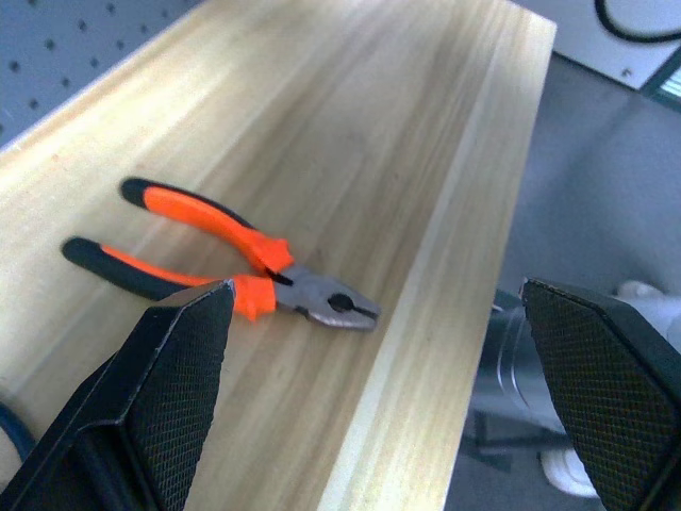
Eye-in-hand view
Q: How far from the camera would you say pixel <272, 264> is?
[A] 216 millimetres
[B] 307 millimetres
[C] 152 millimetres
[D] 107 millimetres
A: A
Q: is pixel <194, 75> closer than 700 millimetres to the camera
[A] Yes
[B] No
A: A
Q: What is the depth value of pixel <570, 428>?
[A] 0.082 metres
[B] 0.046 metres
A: A
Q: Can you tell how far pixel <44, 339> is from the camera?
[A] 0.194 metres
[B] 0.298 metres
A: A
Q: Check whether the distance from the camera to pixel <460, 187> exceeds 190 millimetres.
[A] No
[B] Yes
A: B
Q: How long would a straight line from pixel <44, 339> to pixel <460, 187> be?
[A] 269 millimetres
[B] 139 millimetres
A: A
